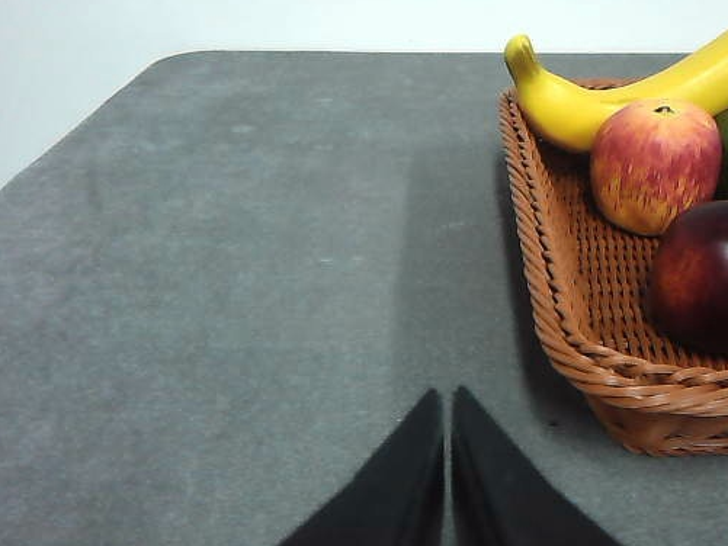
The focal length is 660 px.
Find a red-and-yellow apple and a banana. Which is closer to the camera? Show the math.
Red-and-yellow apple: pixel (656, 154), depth ≈ 33.9 cm
Banana: pixel (714, 77), depth ≈ 39.5 cm
Compare the depths: 33.9 < 39.5
Closer: red-and-yellow apple
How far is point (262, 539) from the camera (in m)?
0.227
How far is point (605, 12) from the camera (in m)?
0.689
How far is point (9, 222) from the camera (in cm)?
40.0
